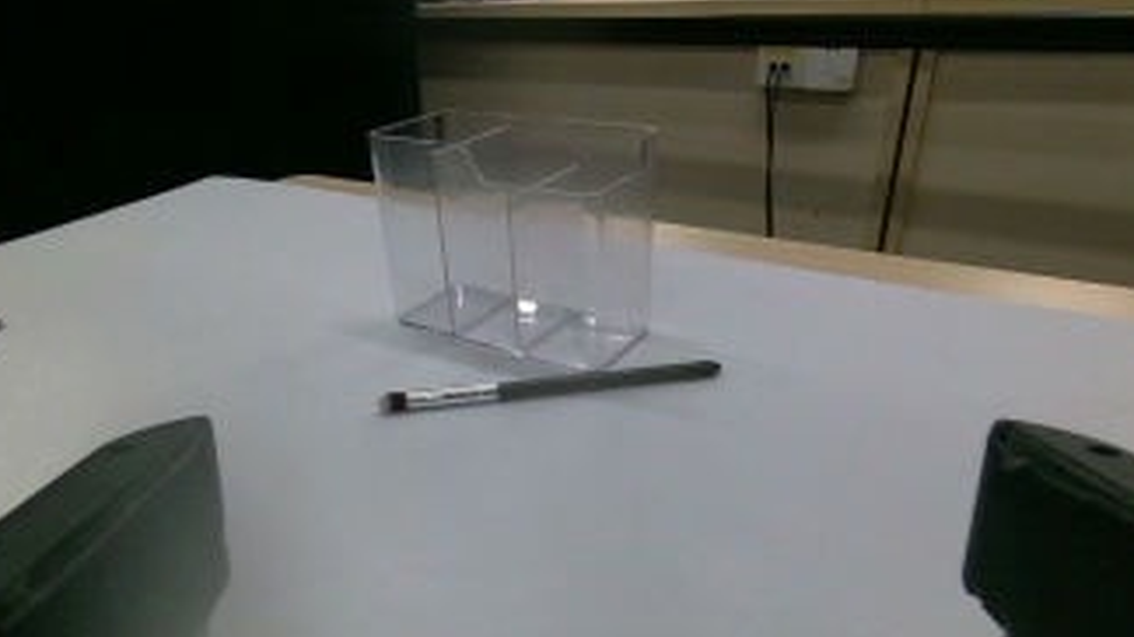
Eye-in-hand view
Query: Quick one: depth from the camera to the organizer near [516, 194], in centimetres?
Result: It's about 32.6 centimetres away.
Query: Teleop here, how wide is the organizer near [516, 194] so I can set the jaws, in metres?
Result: Probably around 0.131 metres.
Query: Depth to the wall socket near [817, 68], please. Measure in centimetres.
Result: Somewhere near 135.3 centimetres.
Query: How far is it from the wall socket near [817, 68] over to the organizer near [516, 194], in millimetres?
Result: roughly 1255 millimetres
